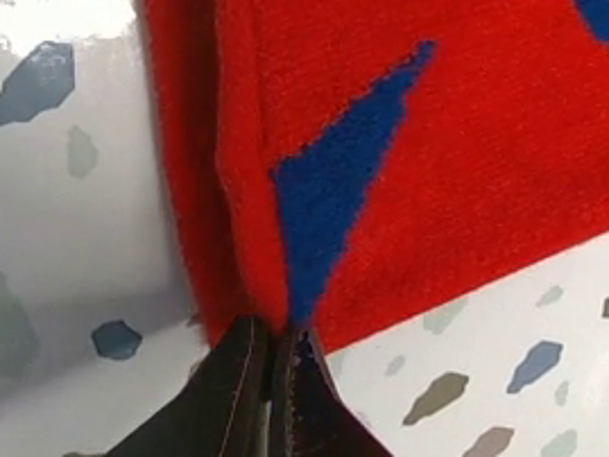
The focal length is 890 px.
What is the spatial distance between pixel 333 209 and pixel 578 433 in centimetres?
13.7

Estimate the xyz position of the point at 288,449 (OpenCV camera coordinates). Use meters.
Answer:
(-0.002, 0.022, 0.090)

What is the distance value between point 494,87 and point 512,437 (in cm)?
11.1

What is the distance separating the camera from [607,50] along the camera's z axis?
0.175 metres

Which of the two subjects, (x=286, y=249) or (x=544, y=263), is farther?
(x=544, y=263)

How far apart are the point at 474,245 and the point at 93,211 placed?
2.94 inches

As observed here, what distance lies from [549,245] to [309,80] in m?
0.073

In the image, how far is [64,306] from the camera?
0.484 feet

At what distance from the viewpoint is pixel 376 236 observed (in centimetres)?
16.1

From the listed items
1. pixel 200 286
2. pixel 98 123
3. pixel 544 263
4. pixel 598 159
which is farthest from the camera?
pixel 544 263

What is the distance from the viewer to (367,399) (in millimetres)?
198

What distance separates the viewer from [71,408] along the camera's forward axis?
15.7cm

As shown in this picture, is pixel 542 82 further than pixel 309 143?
Yes

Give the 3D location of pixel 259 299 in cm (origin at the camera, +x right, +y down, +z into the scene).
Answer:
(-0.8, 1.2, 15.3)

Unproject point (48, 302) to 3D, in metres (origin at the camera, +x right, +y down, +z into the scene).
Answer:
(-0.042, 0.012, 0.146)

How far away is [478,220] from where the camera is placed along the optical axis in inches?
6.78

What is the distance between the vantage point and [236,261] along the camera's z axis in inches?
6.20

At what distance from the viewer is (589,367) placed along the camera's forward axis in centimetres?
24.0

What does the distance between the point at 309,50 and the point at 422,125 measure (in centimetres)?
2.8

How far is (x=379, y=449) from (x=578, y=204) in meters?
0.111

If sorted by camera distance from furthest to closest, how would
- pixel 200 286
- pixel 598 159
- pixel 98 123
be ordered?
pixel 598 159 → pixel 200 286 → pixel 98 123

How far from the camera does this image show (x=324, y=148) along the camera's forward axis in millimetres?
150

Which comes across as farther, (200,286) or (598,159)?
(598,159)
